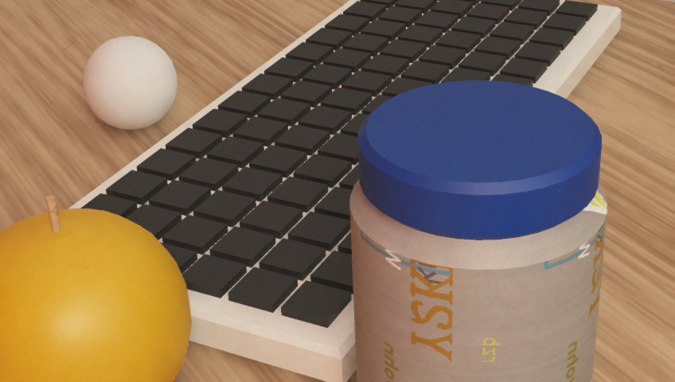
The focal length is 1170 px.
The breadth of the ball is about 1.5 in.
